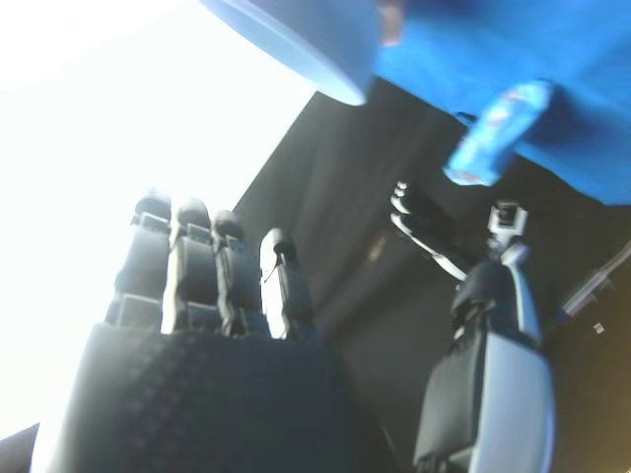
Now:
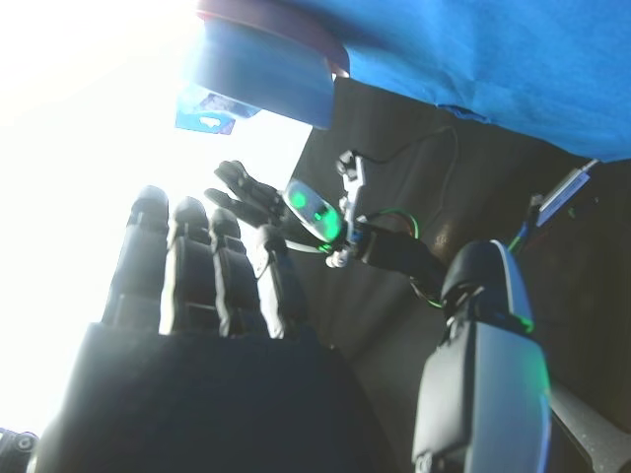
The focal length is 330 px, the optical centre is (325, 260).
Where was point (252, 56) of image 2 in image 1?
out of view
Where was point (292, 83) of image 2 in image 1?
[336, 20]
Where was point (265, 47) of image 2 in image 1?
out of view
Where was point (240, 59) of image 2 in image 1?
out of view
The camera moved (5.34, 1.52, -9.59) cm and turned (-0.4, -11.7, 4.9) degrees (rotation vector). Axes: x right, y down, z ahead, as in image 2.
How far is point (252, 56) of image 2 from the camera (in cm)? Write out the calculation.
In image 1: out of view, so can't triangulate
Estimated depth: about 24.3 cm
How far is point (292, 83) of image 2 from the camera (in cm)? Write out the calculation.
In image 1: (336, 20)
Lens distortion: small
With the camera's turn undone = (336, 20) rotated by (0.4, 11.7, -4.9) degrees = (383, 8)
Shift in x = 383 - 292 = 91 px
Pixels from centre = 383 - 325 = 58 px
Depth = (focal length * move right - pixels from centre * move ahead) / shift = (330 * 5.34 - 58 * (-9.59)) / 91 = (1762.2 - (-556.22)) / 91 = 2318.42 / 91 = 25.5 cm
